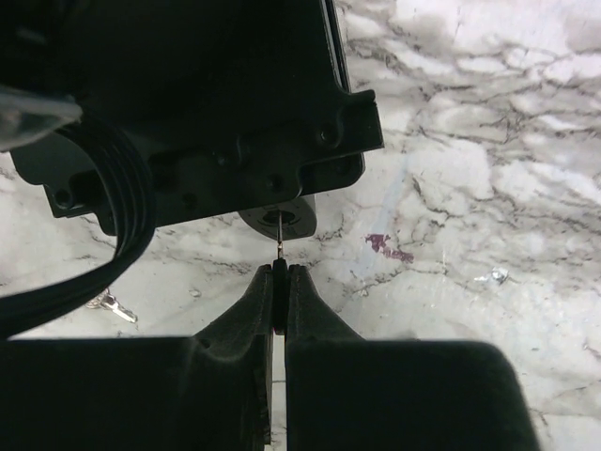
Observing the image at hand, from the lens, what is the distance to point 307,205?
14.6 centimetres

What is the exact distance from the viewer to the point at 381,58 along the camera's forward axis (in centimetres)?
20.0

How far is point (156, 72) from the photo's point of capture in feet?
0.215

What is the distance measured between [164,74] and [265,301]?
0.212 ft

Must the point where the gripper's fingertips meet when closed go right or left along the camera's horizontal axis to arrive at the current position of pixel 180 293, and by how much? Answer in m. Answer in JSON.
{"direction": "left", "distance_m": 0.059}

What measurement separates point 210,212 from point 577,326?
0.182m

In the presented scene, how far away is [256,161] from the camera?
3.11 inches

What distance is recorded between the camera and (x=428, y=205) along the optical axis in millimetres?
187

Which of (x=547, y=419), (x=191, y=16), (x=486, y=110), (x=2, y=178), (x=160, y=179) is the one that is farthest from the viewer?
(x=2, y=178)

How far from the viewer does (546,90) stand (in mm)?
188

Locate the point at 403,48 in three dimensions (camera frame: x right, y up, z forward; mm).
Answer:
(55, 98, 200)

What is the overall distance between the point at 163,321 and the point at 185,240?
1.75 inches

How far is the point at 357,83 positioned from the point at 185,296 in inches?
5.79

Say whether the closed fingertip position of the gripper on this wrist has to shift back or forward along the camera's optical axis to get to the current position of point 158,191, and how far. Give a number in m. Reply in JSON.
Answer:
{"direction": "back", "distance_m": 0.065}

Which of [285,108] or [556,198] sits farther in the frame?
[556,198]

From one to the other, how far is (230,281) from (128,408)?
6.46 inches

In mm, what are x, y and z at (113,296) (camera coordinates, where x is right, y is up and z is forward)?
(-103, -37, 198)

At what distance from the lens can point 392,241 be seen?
186mm

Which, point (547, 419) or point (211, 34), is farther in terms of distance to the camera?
point (547, 419)

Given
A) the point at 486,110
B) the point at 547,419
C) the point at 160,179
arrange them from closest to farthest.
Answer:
the point at 160,179 < the point at 547,419 < the point at 486,110

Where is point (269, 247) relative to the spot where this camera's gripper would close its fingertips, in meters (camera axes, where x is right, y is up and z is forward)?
(-0.012, 0.009, 0.044)

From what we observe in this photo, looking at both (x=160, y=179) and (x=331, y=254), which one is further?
(x=331, y=254)

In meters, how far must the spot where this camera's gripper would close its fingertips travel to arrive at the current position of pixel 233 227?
0.060

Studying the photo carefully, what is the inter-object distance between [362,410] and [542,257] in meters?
0.185

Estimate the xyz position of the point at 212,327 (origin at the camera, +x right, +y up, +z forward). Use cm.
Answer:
(-2.2, -2.4, 8.8)

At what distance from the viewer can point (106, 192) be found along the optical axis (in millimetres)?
82

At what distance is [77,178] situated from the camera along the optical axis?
8.3 cm
